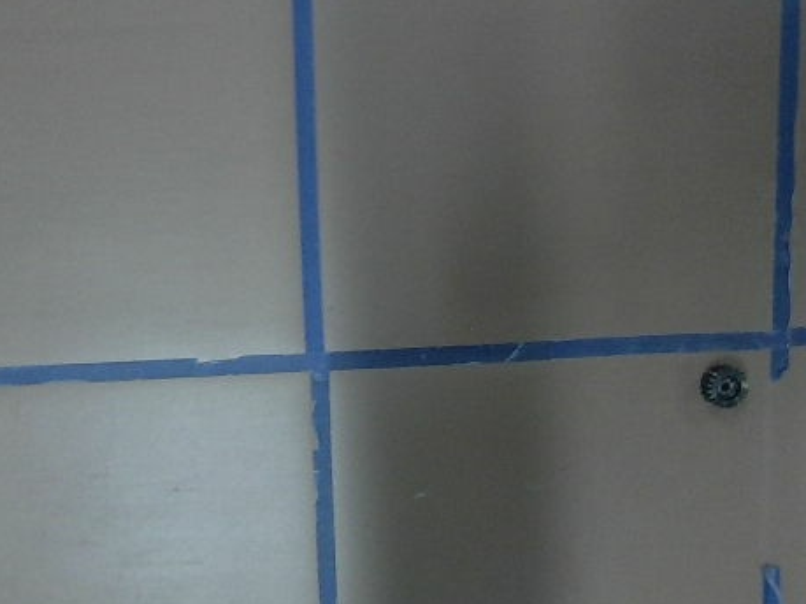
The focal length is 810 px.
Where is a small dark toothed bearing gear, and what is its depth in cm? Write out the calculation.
Pixel: (722, 383)
Edges: (701, 386), (747, 386)
Size in pixels = 747 - 701 = 46 px
True size ≈ 2.4 cm
Depth = focal length × true size / size in pixels = 810 × 2.4 / 46 = 42.3 cm
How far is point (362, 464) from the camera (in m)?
0.43
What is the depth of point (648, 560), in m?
0.44
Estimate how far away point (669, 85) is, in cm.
41.0
